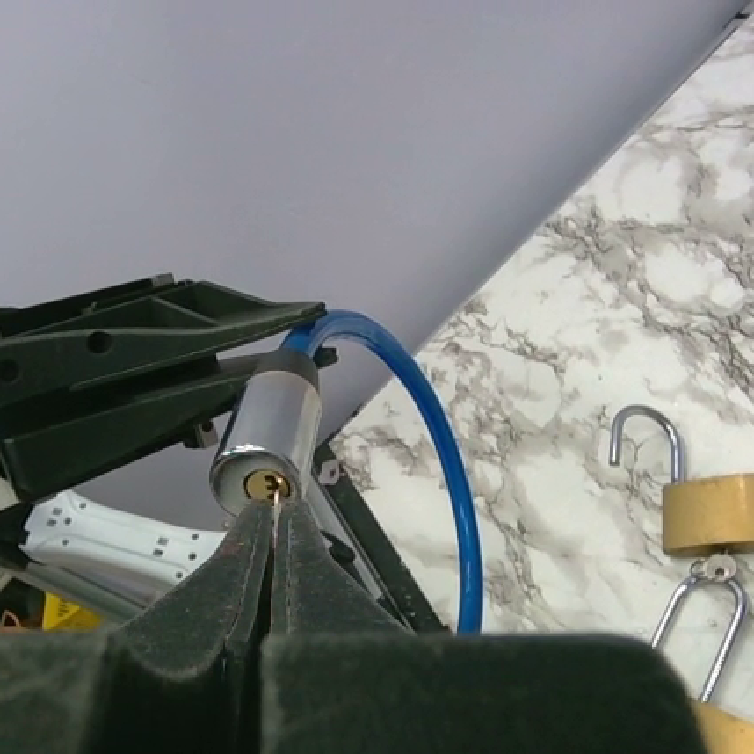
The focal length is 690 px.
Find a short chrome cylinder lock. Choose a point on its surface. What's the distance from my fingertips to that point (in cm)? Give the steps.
Where the fingertips would meet: pixel (280, 517), depth ≈ 14.9 cm
Short chrome cylinder lock: pixel (262, 461), depth ≈ 16.8 cm
Forward = object depth - fingertip depth = 16.8 - 14.9 = 1.9 cm
Right of the fingertips ≈ -0.5 cm
Down from the fingertips ≈ -1.1 cm
Straight-line distance = sqrt(forward^2 + right^2 + down^2) = sqrt(1.9^2 + (-0.5)^2 + (-1.1)^2) = 2.3 cm
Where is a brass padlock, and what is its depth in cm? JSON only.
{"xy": [712, 514], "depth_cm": 44.9}
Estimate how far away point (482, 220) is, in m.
0.791
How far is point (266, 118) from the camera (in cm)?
66.8
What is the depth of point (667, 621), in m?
0.448
